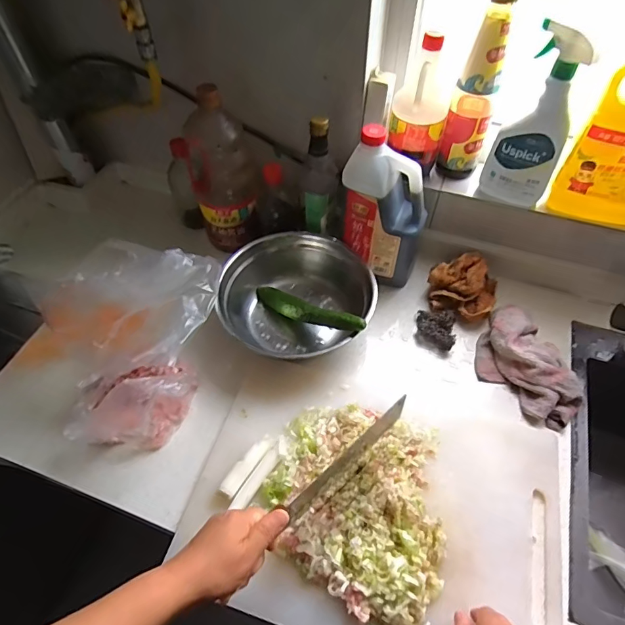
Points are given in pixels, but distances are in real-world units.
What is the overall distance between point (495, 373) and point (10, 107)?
1.013 metres

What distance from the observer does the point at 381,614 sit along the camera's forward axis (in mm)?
483

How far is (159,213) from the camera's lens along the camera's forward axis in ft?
3.788

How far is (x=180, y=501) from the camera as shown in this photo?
0.580m

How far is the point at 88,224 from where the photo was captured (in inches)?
40.76

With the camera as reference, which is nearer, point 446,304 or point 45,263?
point 446,304

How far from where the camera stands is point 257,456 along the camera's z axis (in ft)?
1.912

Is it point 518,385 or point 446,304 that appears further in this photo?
point 446,304

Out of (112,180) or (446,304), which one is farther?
(112,180)

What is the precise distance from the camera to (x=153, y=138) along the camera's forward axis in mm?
1016

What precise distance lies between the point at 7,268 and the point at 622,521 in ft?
4.339

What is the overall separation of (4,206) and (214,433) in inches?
28.08

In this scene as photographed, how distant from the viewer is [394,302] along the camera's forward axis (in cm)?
78.7

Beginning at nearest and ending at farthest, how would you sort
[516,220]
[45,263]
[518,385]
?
[518,385]
[516,220]
[45,263]

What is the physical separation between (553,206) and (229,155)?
542mm

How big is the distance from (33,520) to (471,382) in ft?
2.593

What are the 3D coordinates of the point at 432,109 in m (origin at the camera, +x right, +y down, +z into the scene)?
(0.185, -0.313, 0.664)

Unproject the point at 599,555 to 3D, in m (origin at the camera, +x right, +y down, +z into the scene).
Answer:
(0.489, 0.414, 0.735)

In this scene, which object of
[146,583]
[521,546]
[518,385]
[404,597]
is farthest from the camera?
[518,385]

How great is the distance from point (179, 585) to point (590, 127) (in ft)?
2.463

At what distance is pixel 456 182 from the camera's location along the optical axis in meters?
0.792

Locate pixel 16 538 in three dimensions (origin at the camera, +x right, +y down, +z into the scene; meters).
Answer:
(-0.509, 0.390, 0.741)

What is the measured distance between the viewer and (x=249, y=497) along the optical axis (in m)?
0.562
